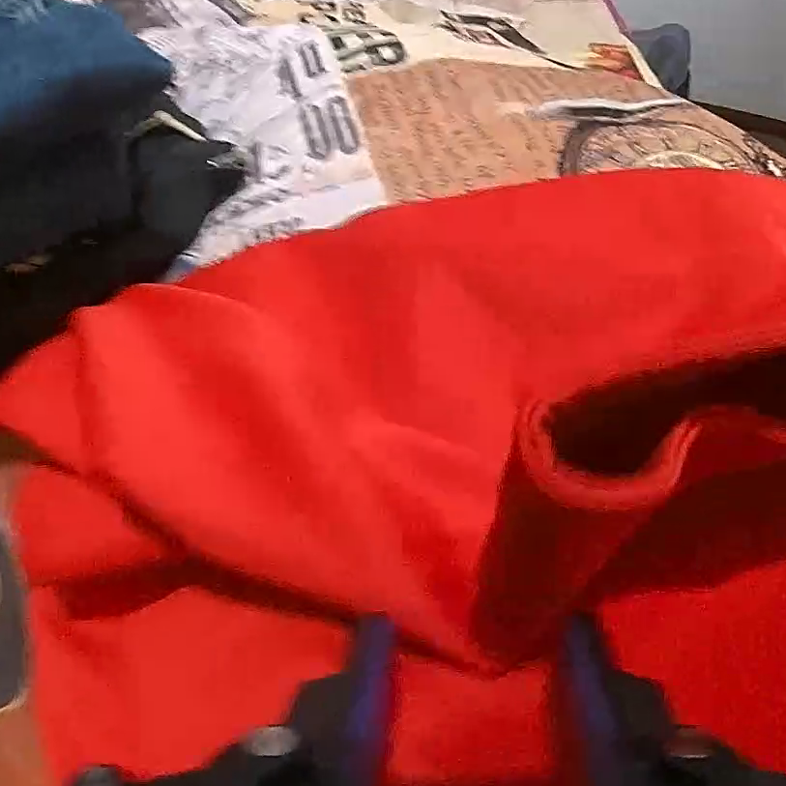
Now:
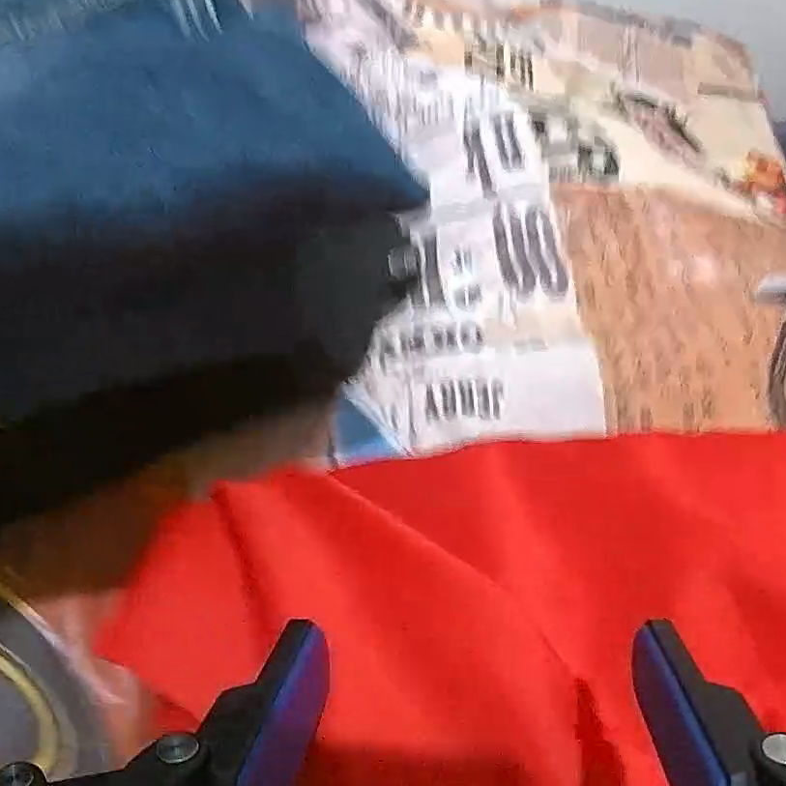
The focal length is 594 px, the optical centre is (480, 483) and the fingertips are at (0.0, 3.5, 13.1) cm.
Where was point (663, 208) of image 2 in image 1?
[447, 70]
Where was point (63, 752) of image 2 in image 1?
out of view
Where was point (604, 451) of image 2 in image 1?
[364, 227]
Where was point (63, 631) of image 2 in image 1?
out of view
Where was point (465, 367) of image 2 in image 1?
[271, 215]
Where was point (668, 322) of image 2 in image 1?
[451, 148]
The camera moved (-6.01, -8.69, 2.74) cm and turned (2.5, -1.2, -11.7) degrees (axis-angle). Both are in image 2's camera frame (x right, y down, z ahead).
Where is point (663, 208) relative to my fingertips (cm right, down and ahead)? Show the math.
Match in image 1: (447, 70)
Lens distortion: too large to triangulate
Depth ≈ 27.3 cm
Right of the camera ≈ 9.4 cm
Down from the camera ≈ -14.2 cm
From the fingertips = (right, down, depth) - fingertips = (9.4, -14.2, 27.3) - (0.0, 3.5, 13.1) = (9.4, -17.7, 14.2) cm
Between the fingers? no
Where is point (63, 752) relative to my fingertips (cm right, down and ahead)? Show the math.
Match in image 1: out of view, so can't triangulate
Depth ≈ 16.2 cm
Right of the camera ≈ -15.4 cm
Down from the camera ≈ 10.0 cm
From the fingertips = (right, down, depth) - fingertips = (-15.4, 10.0, 16.2) - (0.0, 3.5, 13.1) = (-15.4, 6.5, 3.1) cm
Between the fingers? no
